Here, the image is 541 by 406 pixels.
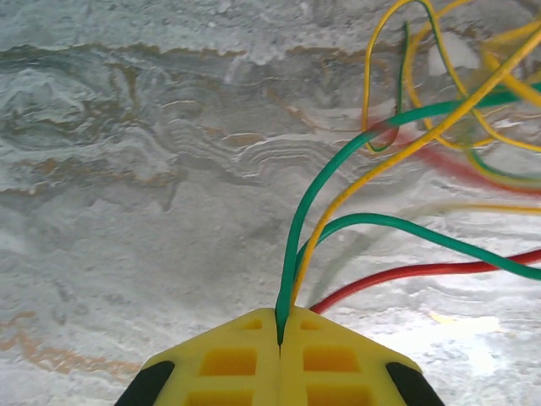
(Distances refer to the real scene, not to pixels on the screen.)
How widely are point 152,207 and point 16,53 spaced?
0.084 meters

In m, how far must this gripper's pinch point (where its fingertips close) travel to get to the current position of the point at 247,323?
0.016

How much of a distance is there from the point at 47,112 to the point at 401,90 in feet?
0.479

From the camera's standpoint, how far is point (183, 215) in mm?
136

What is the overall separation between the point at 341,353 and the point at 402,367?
0.52 inches

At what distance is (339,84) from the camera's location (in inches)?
5.39

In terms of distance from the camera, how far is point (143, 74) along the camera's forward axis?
0.444ft

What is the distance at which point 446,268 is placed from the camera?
0.454 feet

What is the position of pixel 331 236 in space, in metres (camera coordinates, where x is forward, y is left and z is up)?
(0.138, -0.024, -0.014)

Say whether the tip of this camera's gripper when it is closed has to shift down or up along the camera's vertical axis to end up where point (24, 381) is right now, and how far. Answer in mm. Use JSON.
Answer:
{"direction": "down", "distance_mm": 38}

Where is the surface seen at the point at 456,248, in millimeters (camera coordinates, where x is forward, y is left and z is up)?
(137, -76, -19)

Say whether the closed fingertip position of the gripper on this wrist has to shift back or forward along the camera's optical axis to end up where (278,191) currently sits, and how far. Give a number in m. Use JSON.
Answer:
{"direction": "forward", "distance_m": 0.044}

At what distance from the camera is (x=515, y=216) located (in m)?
0.139

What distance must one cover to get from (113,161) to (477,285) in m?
0.160

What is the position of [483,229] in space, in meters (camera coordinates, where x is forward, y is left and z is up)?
(0.139, -0.088, -0.011)

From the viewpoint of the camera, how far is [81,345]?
0.136 metres

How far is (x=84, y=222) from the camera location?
0.136 m

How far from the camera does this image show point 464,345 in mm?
139

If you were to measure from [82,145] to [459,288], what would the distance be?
0.168 metres

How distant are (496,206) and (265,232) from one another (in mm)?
98

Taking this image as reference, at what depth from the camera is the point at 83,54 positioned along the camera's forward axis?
0.135 meters

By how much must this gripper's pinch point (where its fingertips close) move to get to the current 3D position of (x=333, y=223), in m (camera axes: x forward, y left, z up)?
(0.044, -0.023, 0.027)
